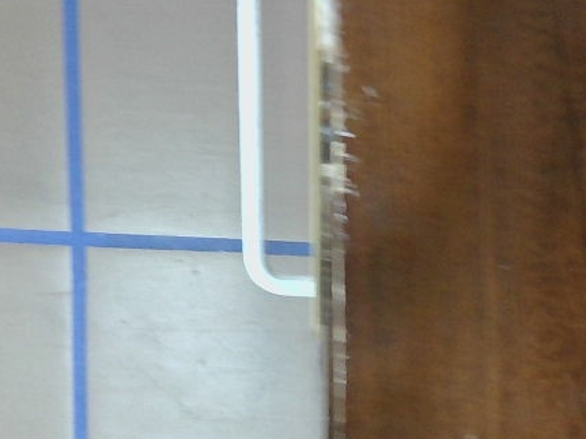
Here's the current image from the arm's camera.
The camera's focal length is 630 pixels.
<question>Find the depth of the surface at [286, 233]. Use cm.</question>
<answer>Approximately 44 cm</answer>
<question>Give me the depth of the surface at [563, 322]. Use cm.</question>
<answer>Approximately 24 cm</answer>
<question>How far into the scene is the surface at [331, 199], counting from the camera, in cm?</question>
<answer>Approximately 23 cm</answer>
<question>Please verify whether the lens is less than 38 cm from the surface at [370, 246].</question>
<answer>Yes</answer>
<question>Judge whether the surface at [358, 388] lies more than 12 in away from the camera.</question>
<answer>No</answer>
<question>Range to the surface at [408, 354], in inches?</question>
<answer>Approximately 9 in</answer>
